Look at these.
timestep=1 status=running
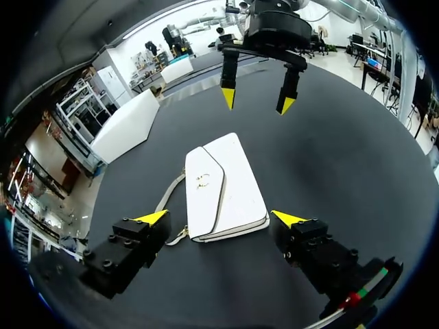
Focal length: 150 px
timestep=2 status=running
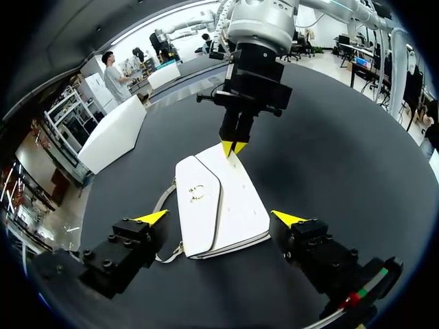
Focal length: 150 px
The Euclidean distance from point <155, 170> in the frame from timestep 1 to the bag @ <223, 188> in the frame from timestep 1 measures 28 cm.
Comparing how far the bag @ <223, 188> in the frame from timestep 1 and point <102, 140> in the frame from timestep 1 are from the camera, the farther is point <102, 140> in the frame from timestep 1.
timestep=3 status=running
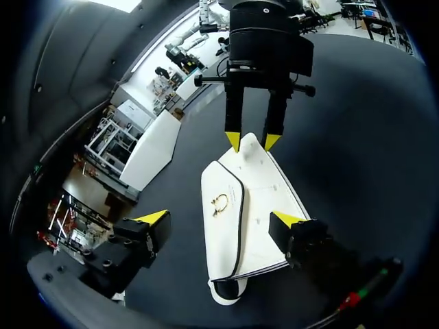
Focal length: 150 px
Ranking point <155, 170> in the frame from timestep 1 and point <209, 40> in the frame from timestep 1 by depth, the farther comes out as point <209, 40> in the frame from timestep 1.
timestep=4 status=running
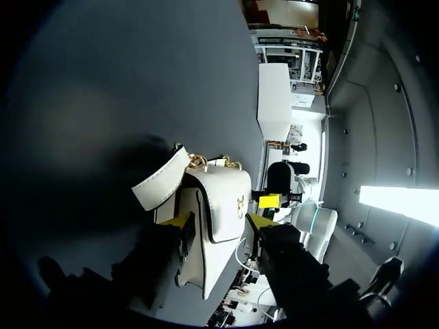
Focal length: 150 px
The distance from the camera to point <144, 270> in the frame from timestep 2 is 21 cm.
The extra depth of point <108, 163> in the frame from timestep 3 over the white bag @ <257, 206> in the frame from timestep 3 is 231 cm.
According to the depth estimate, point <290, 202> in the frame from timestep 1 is 24 cm from the camera.
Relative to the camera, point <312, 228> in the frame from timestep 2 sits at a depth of 6 cm.
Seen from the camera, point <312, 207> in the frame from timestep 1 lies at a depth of 22 cm.
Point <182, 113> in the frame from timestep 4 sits 15 cm from the camera.
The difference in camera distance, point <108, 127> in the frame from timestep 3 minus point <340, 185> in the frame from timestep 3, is 308 cm.
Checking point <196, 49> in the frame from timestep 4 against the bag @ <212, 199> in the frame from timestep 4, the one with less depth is the bag @ <212, 199> in the frame from timestep 4.
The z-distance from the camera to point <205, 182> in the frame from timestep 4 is 13 cm.
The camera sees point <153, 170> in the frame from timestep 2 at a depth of 40 cm.
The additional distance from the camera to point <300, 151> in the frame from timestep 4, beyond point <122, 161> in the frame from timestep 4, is 482 cm.
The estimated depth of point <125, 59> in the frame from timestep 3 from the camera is 317 cm.
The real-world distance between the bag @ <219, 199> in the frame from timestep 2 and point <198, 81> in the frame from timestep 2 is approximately 90 cm.
